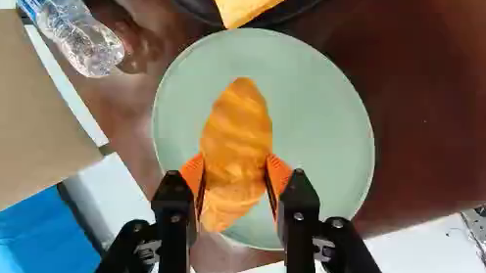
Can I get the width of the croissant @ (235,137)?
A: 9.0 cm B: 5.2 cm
B

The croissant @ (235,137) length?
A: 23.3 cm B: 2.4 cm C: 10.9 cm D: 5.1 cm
C

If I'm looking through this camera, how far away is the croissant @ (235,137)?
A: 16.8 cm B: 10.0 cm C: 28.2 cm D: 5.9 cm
A

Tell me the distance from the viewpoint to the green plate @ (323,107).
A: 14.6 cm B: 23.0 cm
B

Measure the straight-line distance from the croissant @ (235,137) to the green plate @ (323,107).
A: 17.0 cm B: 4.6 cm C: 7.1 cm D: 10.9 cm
D

